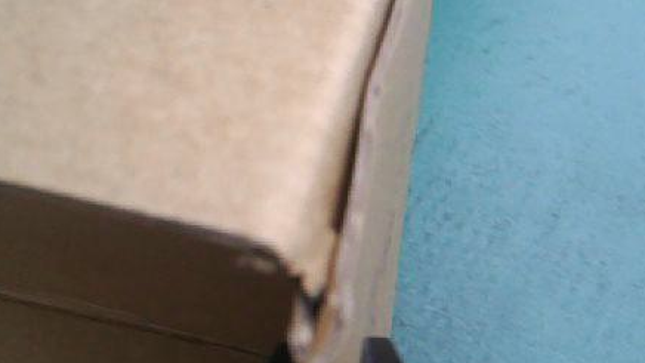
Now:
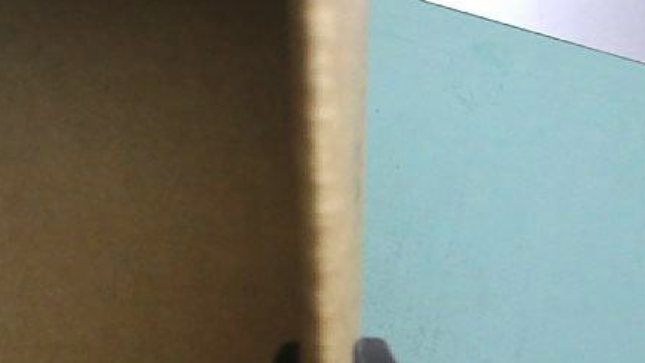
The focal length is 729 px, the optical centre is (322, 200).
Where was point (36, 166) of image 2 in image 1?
out of view
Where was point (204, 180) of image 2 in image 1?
out of view
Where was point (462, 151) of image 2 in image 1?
out of view
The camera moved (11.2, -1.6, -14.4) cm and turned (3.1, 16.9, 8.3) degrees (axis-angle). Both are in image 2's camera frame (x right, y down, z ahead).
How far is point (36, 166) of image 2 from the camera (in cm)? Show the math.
In image 1: out of view, so can't triangulate
Depth ~ 17.4 cm
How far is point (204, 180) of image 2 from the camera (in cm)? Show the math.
In image 1: out of view, so can't triangulate
Depth ~ 17.0 cm
